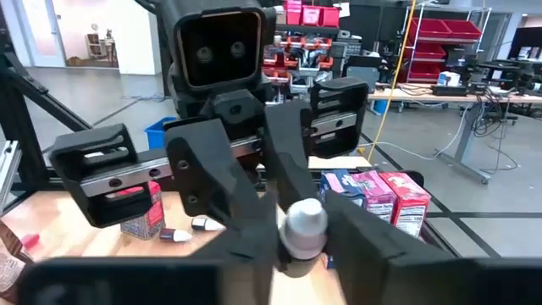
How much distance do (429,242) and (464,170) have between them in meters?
2.73

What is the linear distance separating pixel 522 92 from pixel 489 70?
1.63 m

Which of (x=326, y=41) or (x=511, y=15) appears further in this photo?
(x=511, y=15)

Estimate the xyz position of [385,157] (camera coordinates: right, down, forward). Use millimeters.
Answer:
(1222, 29, 2937)

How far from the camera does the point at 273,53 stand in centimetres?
207.2

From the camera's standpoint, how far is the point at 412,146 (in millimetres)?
3206

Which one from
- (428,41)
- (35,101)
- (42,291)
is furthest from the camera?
(428,41)

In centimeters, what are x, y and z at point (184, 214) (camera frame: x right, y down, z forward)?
(-16.0, 10.9, 49.6)

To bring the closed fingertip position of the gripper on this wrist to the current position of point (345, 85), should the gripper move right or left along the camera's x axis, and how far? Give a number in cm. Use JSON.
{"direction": "right", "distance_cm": 3.6}

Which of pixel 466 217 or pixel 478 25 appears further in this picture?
pixel 478 25

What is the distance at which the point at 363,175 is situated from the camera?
0.41m

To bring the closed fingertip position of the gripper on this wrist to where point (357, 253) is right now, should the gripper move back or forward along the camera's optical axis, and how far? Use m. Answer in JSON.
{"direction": "back", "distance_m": 0.037}

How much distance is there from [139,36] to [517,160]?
18.717 ft

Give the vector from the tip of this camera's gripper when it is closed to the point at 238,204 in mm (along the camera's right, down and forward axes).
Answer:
(-25, 4, 11)

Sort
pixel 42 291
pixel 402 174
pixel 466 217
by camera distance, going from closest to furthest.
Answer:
1. pixel 42 291
2. pixel 402 174
3. pixel 466 217

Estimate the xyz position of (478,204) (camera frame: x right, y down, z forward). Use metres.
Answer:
(1.618, 0.394, 2.127)

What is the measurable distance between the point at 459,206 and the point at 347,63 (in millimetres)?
1406

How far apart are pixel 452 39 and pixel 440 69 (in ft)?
1.55

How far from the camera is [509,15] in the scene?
14.405 ft

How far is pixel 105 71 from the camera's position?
5.13 m

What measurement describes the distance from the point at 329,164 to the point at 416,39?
4.55 m

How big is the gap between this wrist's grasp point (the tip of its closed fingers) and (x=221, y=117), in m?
0.08

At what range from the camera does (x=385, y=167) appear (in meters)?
2.70

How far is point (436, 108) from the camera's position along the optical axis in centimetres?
492.9

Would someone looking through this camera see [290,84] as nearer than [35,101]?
No

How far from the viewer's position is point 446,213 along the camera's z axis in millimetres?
2002

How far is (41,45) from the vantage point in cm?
475.9
